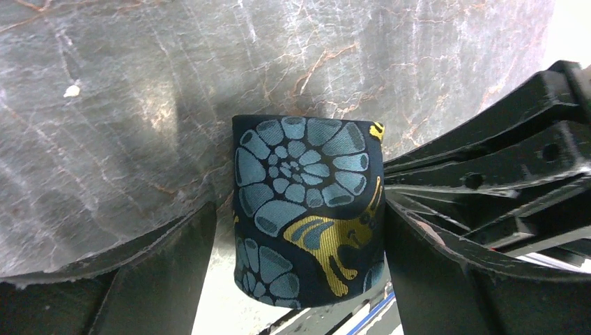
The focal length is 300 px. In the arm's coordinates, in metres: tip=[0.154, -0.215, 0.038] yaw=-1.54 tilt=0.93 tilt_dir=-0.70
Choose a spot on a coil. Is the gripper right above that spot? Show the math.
Coil: pixel (306, 209)
Going straight down, the gripper lands at: (296, 206)
Gap right in the image ≈ -0.020 m, after correcting for the viewing angle (in raw pixels, the point is right of the landing spot)
Gap up in the image ≈ 0.012 m
Image right, in the arm's axes = (cos(yaw), sin(yaw)) = (cos(-1.54), sin(-1.54)) = (0.031, -1.000)
Image up, in the arm's axes = (-sin(yaw), cos(yaw)) = (1.000, 0.031)
Move = gap right × image right + gap up × image up = -0.020 × (0.031, -1.000) + 0.012 × (1.000, 0.031) = (0.011, 0.020) m
Target = tip + move = (0.154, -0.215) + (0.011, 0.020) = (0.165, -0.195) m
Distance to move = √(0.011² + 0.020²) = 0.023 m
Lined up (within 0.02 m)? 0.023 ≥ 0.02, so no
